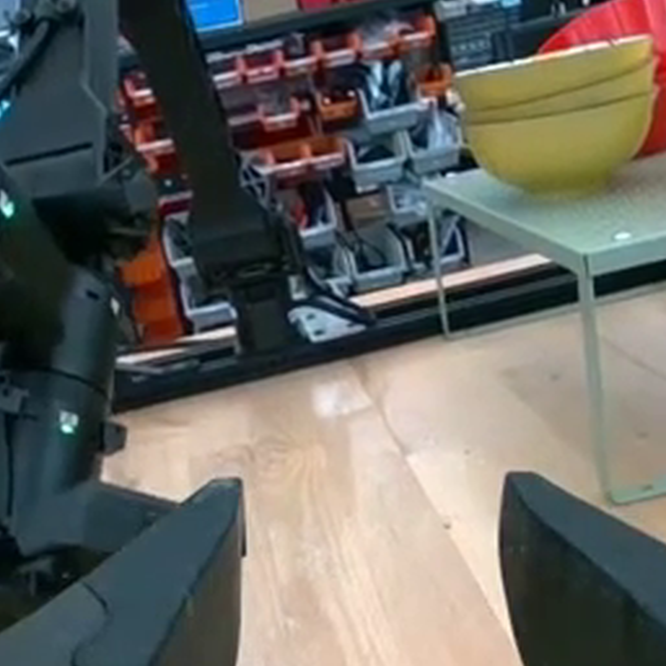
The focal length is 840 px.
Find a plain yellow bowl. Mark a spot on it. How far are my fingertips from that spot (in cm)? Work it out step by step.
Where the fingertips would meet: pixel (364, 507), depth ≈ 10.9 cm
Plain yellow bowl: pixel (524, 79), depth ≈ 46.2 cm
Ahead = object depth − fingertip depth = 46.2 − 10.9 = 35.3 cm
Right of the fingertips ≈ 12.3 cm
Down from the fingertips ≈ -17.6 cm
Distance = √(ahead² + right² + down²) = √(35.3² + 12.3² + (-17.6)²) = 41.3 cm
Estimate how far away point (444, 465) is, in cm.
51.5
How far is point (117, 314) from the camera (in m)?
0.347
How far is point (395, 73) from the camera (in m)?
2.201
